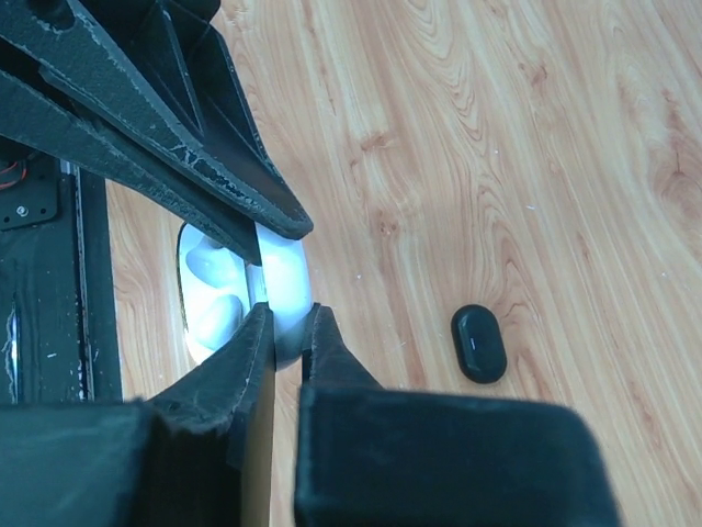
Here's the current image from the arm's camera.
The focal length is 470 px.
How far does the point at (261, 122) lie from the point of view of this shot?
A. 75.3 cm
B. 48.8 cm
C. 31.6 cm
B.
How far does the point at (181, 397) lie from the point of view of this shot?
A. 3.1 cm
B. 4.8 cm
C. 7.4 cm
C.
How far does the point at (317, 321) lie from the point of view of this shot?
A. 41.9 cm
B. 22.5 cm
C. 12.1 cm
C.
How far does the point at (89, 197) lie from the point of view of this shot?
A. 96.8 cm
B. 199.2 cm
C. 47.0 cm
C.
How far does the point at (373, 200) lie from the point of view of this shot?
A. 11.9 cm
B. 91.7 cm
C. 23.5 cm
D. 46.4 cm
D.
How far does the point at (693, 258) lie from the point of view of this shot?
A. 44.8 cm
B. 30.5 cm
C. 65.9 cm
A.
